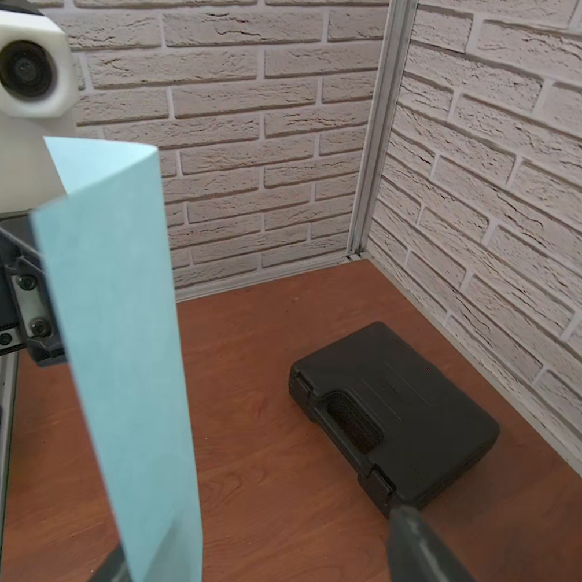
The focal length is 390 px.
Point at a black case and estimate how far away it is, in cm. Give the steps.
Pixel: (410, 430)
Endpoints: (340, 339), (451, 482)
Apparent span = √((451 − 340)² + (482 − 339)²) = 181 px
Actual span ≈ 23.0 cm
Depth = focal length × actual span / apparent span = 390 × 23.0 / 181 = 49.6 cm
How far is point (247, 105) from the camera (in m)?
0.678
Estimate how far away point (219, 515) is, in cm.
47.6
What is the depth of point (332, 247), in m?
0.949
